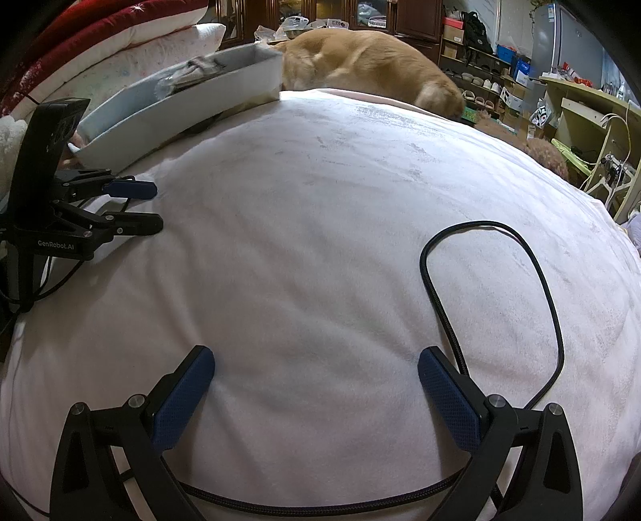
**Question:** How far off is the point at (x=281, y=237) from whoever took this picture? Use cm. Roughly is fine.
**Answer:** 15 centimetres.

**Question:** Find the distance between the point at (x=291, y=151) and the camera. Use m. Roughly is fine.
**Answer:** 0.22 metres.

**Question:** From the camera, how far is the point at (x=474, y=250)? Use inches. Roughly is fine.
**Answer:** 6 inches.

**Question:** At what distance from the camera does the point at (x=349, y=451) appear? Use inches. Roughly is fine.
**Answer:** 3 inches.

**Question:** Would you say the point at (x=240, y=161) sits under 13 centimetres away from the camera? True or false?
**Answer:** False.

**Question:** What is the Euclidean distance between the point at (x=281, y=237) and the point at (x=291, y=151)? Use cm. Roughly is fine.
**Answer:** 12 centimetres.

